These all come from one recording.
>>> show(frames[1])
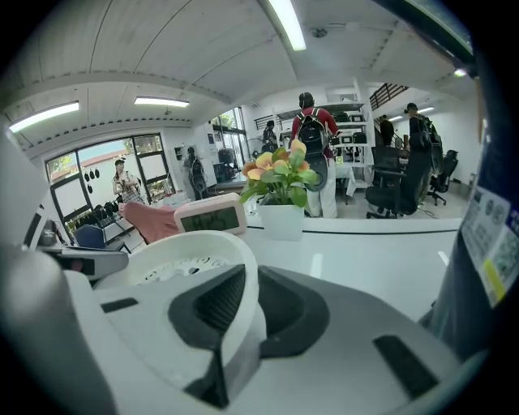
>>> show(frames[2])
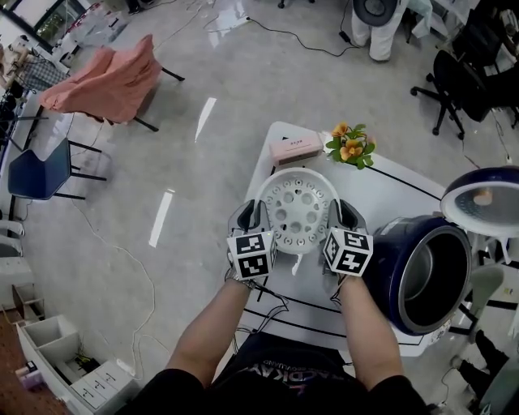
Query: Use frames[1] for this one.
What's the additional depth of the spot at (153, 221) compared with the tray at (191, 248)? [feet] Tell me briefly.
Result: The spot at (153, 221) is 2.8ft farther back.
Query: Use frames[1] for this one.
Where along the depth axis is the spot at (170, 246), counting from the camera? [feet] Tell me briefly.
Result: It's about 0.5ft away.
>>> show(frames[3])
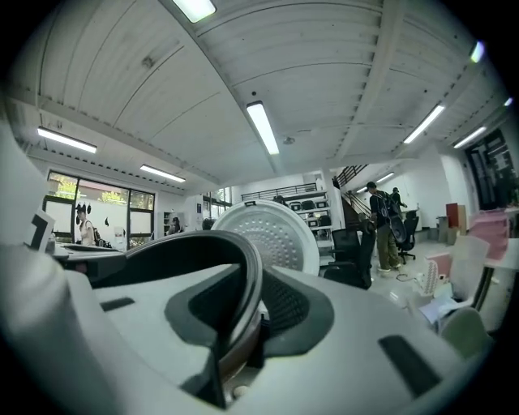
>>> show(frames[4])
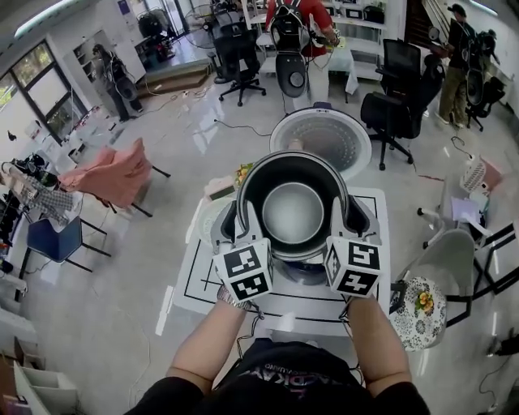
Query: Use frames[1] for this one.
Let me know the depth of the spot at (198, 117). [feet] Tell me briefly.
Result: That's 11.6ft.
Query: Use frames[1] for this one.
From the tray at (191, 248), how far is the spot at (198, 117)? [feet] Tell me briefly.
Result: Straight line: 16.4ft.
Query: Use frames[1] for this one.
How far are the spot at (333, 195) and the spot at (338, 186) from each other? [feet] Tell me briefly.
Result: Close to 2.7ft.
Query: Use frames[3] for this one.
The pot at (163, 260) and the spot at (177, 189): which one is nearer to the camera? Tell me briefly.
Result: I'd say the pot at (163, 260).
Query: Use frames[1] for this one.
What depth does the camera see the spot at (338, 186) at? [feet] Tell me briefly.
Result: 6.5ft from the camera.
